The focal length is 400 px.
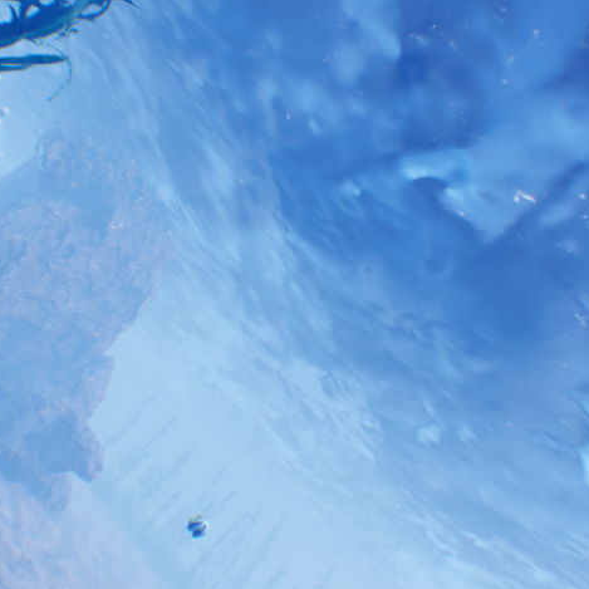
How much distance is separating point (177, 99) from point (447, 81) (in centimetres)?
1083

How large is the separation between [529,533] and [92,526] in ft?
69.2

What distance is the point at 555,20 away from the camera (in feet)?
21.6

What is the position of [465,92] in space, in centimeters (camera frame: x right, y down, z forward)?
(360, -428, 825)

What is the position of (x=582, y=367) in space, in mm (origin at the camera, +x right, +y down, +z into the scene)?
(7576, 1886, 10775)

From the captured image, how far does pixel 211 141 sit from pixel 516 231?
37.2 ft

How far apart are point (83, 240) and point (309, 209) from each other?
11961 millimetres

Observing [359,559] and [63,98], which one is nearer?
[63,98]

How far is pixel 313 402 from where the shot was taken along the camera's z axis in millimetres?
25878

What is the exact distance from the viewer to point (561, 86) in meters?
7.12

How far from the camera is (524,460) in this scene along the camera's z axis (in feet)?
49.3

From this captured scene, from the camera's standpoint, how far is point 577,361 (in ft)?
35.3

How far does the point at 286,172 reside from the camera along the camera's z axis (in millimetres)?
13632

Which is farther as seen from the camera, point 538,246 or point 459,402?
point 459,402

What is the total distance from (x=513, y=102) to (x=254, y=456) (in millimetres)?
51236

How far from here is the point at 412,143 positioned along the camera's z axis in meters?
9.81

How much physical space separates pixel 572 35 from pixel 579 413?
10049mm

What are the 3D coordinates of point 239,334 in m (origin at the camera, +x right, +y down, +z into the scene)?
(-3.74, 2.63, 27.33)

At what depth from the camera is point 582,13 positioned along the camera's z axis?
20.7ft

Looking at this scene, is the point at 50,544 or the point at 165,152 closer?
the point at 50,544

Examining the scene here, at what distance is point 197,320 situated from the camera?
105ft

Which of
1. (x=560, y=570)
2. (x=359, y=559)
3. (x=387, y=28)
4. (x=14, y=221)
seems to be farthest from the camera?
(x=359, y=559)

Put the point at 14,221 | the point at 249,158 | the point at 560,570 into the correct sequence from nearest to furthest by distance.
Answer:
the point at 249,158 → the point at 14,221 → the point at 560,570
